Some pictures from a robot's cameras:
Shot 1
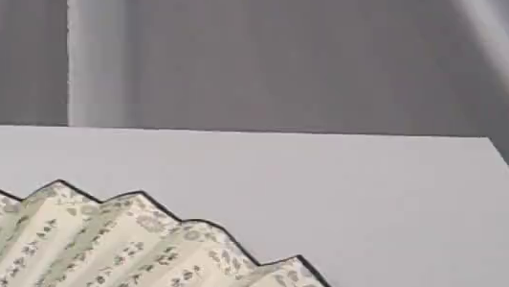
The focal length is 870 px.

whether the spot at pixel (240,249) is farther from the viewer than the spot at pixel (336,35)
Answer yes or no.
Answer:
no
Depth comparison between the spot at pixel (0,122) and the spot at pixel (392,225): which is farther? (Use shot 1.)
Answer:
spot at pixel (0,122)
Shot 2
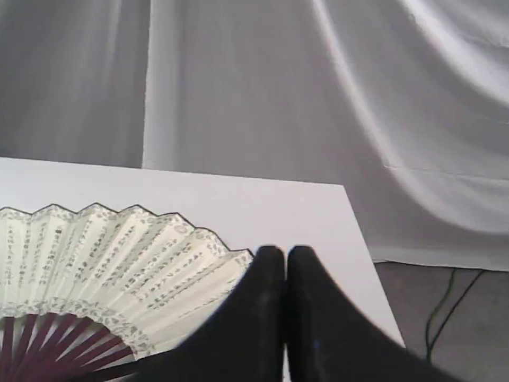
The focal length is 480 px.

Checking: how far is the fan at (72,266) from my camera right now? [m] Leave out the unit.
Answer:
0.57
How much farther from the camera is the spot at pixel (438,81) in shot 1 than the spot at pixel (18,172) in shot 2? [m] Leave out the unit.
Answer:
0.75
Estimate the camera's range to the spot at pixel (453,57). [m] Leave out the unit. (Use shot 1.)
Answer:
1.48
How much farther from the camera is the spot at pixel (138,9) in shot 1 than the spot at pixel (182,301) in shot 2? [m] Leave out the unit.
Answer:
0.87
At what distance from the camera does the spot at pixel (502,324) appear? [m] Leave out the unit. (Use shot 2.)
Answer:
1.67
